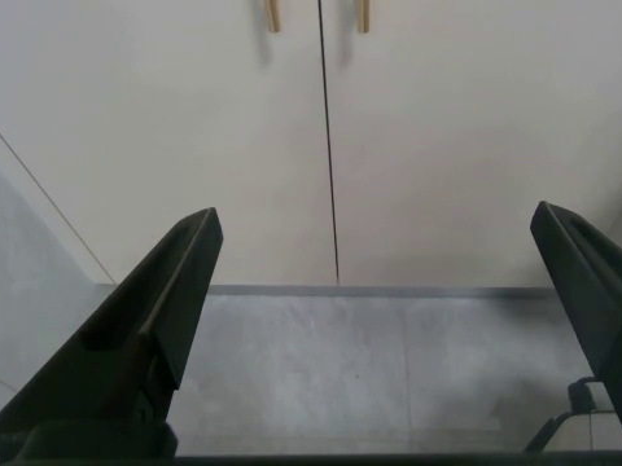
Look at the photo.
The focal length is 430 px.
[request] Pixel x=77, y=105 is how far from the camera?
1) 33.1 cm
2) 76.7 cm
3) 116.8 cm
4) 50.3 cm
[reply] 4)
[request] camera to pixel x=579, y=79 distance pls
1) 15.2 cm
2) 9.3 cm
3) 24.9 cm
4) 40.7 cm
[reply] 4)
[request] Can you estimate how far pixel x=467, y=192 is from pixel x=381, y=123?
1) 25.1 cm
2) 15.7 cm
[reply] 2)
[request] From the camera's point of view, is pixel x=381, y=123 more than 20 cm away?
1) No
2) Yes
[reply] 2)
